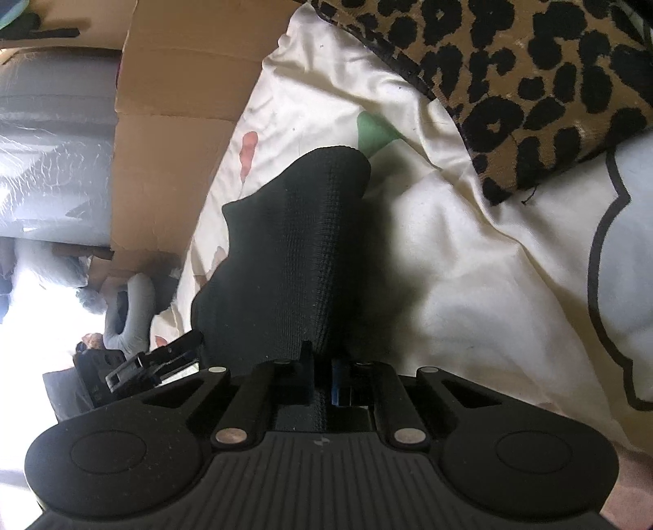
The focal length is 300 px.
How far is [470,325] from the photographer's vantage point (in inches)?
4.35

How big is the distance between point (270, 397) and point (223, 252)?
36.3 cm

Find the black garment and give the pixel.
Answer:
(294, 245)

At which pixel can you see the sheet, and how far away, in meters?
(469,265), 0.109 meters

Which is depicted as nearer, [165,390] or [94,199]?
[165,390]

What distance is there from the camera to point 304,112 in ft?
0.78

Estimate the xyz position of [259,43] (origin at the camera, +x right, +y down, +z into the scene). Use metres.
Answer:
(-0.084, -0.301, 0.305)

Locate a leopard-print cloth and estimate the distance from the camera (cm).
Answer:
[531, 82], 7.4 cm

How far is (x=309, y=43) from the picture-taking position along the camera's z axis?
8.83 inches

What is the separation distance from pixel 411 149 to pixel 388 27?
0.216 feet

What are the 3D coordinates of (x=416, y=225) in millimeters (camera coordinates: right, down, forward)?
(41, -23, 132)

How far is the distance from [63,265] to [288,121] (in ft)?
2.70

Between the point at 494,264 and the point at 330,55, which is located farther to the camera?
the point at 330,55

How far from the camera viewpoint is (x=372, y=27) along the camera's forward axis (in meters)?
0.11

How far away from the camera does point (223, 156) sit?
1.621 feet

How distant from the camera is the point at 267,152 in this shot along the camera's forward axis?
0.30 meters

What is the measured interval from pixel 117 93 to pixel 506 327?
0.48 m

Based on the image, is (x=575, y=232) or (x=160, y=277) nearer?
(x=575, y=232)

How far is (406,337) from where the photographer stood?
5.60 inches

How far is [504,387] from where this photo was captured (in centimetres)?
9.6
